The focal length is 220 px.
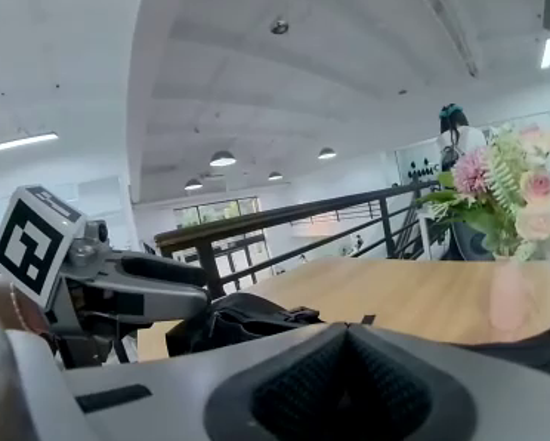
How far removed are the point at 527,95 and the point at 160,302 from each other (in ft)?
20.488

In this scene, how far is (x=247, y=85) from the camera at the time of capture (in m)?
4.206

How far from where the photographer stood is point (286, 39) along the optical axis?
304.5 cm

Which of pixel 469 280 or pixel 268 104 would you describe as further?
pixel 268 104

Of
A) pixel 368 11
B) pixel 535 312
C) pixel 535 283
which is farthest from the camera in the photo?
pixel 368 11

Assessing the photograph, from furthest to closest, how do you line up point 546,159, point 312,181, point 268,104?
point 312,181 > point 268,104 > point 546,159

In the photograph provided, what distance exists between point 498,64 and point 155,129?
7733mm

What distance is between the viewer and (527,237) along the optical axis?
119 mm

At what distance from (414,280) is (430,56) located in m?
5.058

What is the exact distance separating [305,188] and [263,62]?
4104 mm

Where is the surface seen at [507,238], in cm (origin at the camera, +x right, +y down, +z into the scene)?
(28.2, 2.5, 17.8)

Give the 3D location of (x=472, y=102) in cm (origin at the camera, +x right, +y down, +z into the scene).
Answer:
(433.7, -283.5, 343.5)

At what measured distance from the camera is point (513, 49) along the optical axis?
1.985 m

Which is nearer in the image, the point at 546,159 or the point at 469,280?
the point at 546,159

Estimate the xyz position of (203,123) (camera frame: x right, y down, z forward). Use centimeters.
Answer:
(-173.9, -219.7, 512.2)

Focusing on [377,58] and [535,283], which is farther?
[377,58]

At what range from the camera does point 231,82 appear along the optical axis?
4032 mm

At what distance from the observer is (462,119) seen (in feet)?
3.608

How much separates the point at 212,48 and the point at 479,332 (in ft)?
13.973

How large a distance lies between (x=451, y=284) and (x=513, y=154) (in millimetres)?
397

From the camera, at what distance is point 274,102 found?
497.9 centimetres

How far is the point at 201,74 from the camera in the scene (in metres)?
3.665

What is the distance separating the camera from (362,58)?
3.474 metres
